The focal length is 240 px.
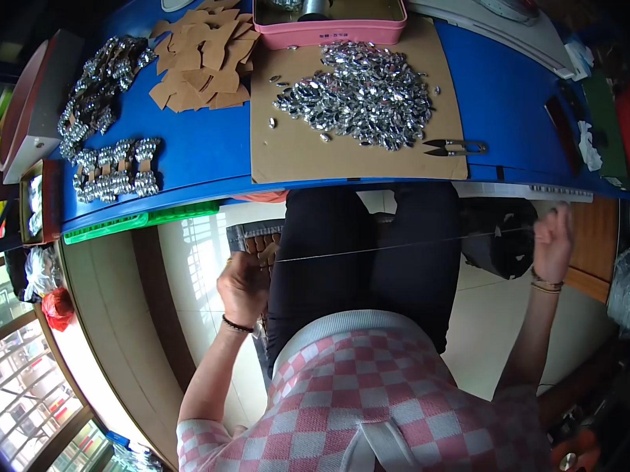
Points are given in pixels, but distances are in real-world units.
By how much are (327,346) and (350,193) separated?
28.8 cm

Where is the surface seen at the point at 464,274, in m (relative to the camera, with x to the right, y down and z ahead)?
(0.632, 0.157, 0.868)

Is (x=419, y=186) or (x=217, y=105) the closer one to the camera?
(x=217, y=105)

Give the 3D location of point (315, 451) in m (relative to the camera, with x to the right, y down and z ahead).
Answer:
(0.002, 0.177, 0.139)

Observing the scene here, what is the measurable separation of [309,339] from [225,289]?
0.489 ft

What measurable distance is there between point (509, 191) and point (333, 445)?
0.625 m

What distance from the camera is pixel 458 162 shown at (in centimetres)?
27.7

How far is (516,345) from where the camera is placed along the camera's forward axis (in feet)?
0.815

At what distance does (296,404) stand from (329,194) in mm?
337

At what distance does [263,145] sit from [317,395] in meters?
0.289

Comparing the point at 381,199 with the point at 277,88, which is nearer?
the point at 277,88

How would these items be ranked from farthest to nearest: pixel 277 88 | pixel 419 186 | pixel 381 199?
pixel 381 199, pixel 419 186, pixel 277 88

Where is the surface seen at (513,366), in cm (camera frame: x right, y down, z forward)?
(30.3, 19.3, 23.0)

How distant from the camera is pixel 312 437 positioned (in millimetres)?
148

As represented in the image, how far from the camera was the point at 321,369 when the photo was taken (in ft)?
0.794

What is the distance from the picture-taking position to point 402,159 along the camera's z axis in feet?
0.924

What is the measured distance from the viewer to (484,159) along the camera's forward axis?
0.901ft

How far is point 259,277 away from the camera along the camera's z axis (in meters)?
0.355

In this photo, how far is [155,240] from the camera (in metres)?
1.004

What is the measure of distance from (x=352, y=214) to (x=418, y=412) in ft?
1.179

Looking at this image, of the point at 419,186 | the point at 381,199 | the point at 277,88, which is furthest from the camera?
the point at 381,199

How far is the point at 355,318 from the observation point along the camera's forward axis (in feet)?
1.131
